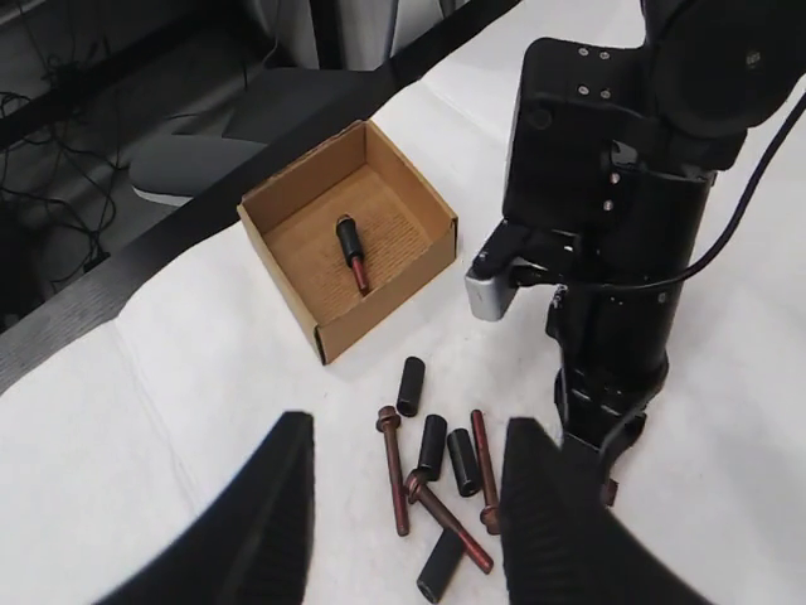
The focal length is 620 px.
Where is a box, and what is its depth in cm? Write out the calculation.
Location: (392, 295)
Opposite edges: (277, 285), (430, 183)
Size in pixels = √((430 − 277)² + (285 − 183)²) = 184 px
Real size ≈ 14.6 cm
Depth = focal length × real size ÷ size in pixels = 620 × 14.6 ÷ 184 = 49.2 cm
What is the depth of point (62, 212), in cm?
156.0
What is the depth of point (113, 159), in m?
1.671
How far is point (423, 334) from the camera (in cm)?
45.9
